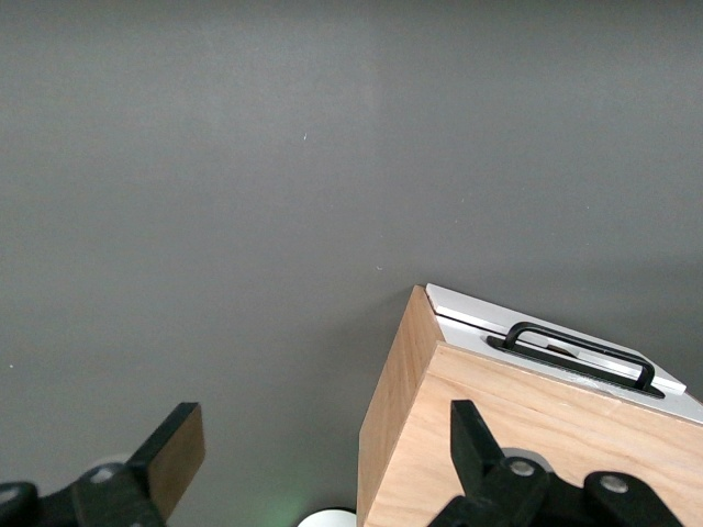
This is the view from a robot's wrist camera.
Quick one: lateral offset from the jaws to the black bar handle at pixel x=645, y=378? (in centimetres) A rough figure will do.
32cm to the right
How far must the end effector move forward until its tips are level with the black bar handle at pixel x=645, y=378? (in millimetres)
~284mm
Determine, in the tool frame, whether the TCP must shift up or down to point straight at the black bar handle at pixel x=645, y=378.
down
